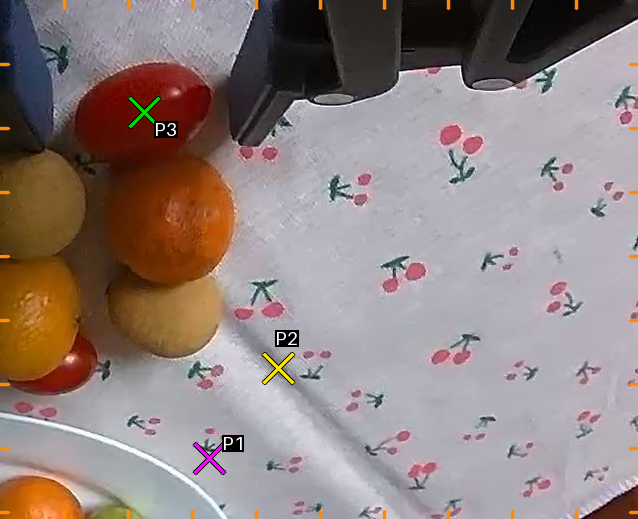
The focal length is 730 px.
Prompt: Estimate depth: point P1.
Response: 0.247 metres

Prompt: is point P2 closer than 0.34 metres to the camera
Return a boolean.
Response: true

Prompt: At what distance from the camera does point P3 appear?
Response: 0.149 metres

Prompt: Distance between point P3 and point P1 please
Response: 0.140 metres

